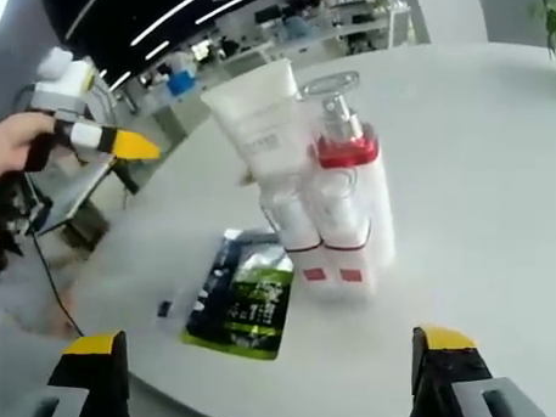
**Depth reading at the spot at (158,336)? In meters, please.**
Approx. 0.258 meters

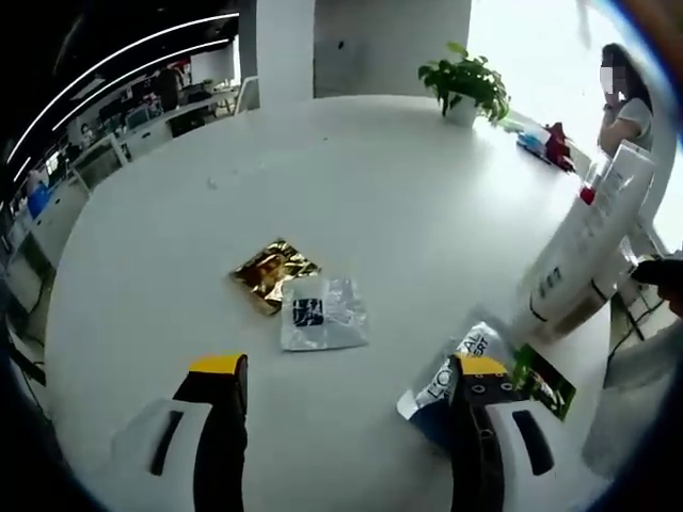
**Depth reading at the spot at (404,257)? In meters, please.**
Approx. 0.210 meters

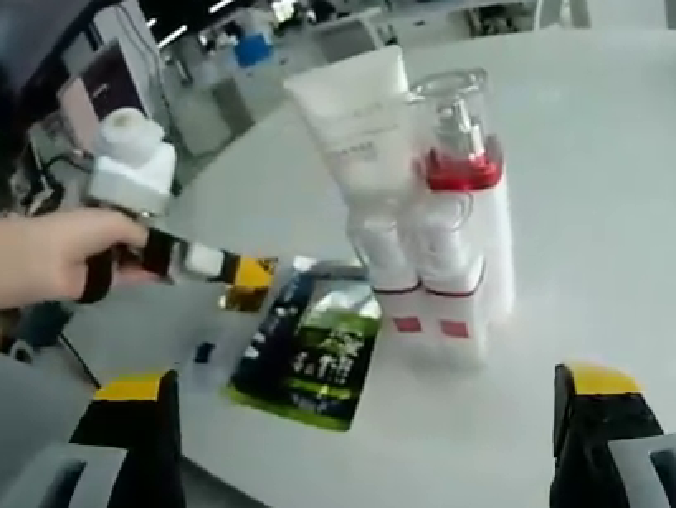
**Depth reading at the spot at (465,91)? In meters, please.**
Approx. 0.131 meters

